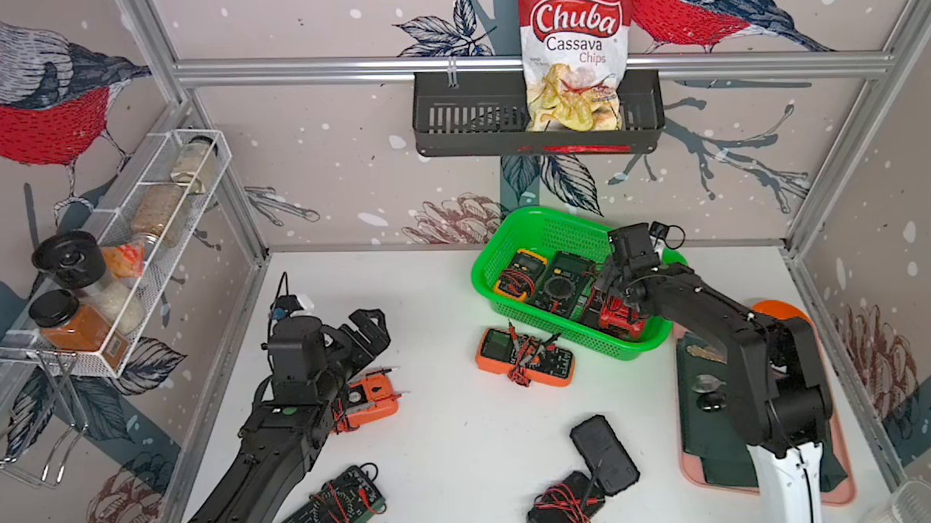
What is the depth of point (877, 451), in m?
0.956
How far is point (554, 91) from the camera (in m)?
0.865
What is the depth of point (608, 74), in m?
0.859
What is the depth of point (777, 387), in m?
0.613
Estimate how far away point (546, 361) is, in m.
1.004
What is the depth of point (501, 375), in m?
1.016
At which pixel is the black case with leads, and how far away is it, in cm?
(564, 510), 82.0 cm
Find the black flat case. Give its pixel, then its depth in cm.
(606, 456), 88.7 cm
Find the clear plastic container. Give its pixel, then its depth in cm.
(922, 521), 90.4 cm
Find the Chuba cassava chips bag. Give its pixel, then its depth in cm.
(576, 76), 85.1 cm
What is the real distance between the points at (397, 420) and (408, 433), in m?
0.030
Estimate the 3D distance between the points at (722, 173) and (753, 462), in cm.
71.0
